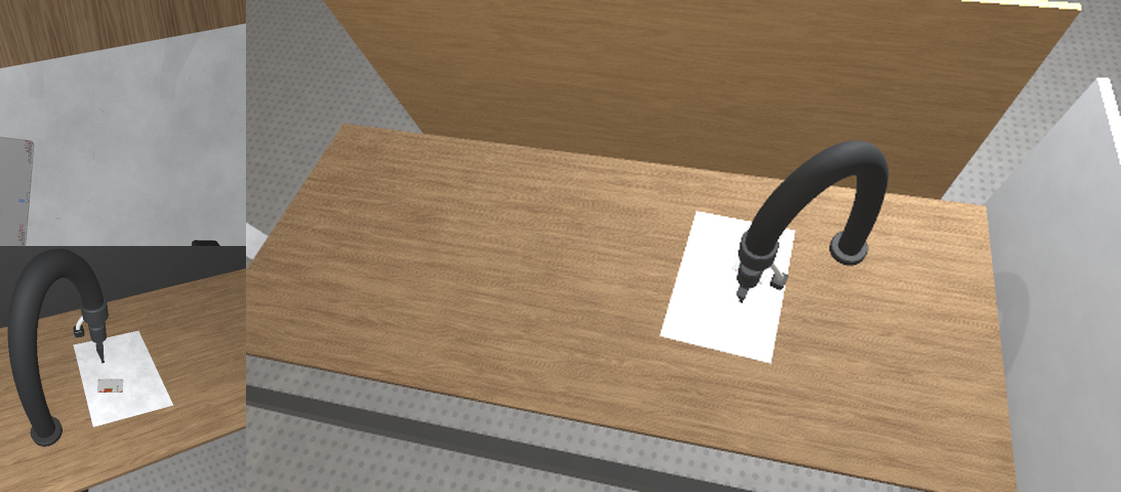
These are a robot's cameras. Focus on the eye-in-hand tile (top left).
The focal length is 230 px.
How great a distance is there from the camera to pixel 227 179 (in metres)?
0.17

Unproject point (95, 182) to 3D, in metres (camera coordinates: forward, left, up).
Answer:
(0.170, 0.021, -0.044)

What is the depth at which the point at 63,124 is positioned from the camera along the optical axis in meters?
0.16

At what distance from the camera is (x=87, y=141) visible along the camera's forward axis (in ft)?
0.54

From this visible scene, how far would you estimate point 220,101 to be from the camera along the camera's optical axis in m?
0.17

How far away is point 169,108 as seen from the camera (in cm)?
16.5

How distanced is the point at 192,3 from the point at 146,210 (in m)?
0.15

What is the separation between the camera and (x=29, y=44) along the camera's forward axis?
0.15m

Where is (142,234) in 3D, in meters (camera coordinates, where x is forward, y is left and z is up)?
(0.178, -0.015, -0.085)

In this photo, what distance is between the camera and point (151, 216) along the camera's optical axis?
0.579ft

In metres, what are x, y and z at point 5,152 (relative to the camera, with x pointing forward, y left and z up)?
(0.163, 0.086, -0.022)

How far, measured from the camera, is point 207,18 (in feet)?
0.52

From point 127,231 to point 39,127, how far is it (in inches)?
4.03

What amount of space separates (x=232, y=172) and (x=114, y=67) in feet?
0.38

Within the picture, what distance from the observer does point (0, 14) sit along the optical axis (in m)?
0.15
